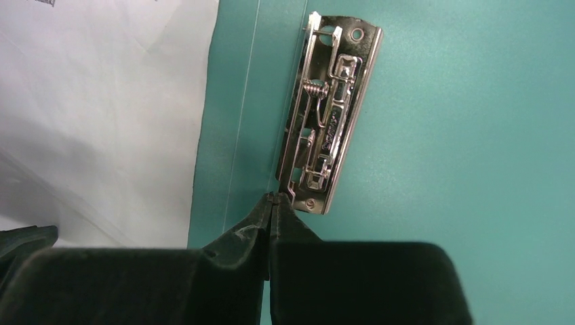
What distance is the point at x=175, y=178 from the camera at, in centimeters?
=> 15.8
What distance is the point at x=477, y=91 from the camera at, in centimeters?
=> 13.9
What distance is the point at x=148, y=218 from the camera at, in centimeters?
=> 16.7
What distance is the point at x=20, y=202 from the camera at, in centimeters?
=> 16.5
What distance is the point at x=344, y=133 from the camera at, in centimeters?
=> 14.3
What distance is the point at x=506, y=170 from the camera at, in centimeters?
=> 15.4
